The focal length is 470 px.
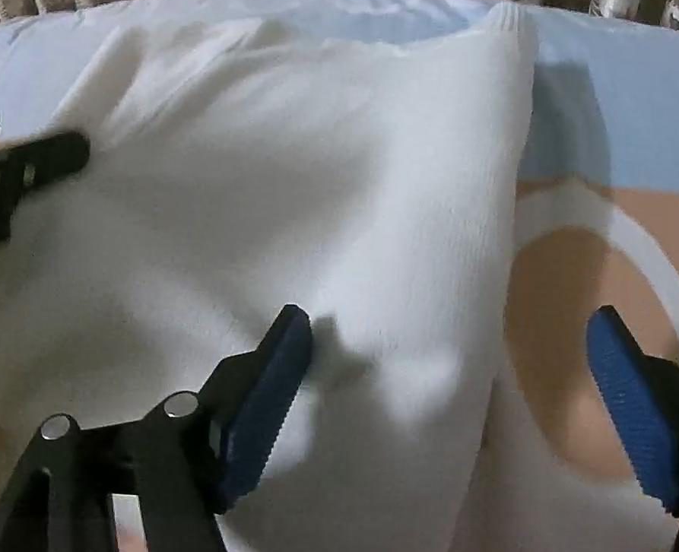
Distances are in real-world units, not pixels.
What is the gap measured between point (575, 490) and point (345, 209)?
0.12 meters

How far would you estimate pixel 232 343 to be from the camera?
0.425 ft

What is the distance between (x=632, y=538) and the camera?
108mm

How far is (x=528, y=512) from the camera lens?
0.397 feet

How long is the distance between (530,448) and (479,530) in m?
0.03

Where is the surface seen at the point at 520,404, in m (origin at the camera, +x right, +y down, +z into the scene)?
(0.057, 0.044, 0.143)

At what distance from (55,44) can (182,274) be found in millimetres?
426

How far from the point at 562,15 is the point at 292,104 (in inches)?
10.89

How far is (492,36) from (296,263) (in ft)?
0.49

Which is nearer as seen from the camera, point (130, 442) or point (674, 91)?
point (130, 442)

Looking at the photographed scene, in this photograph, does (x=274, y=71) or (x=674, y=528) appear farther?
(x=274, y=71)

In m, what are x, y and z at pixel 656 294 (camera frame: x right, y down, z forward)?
(0.126, 0.012, 0.159)

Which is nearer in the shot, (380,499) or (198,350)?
(380,499)

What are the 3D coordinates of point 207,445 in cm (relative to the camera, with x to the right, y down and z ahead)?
(-2.5, 3.1, 8.0)

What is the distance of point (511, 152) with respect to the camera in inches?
6.04

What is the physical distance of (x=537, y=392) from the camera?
0.14 meters

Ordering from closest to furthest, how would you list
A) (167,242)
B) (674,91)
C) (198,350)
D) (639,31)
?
(198,350) → (167,242) → (674,91) → (639,31)

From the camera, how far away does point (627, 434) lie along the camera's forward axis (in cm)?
8.0

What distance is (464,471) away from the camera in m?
0.11

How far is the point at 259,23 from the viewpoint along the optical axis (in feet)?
0.72

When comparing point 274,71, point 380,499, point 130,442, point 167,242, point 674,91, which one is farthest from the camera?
point 674,91

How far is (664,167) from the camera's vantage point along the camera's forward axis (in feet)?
0.66

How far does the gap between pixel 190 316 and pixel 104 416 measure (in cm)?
4.2
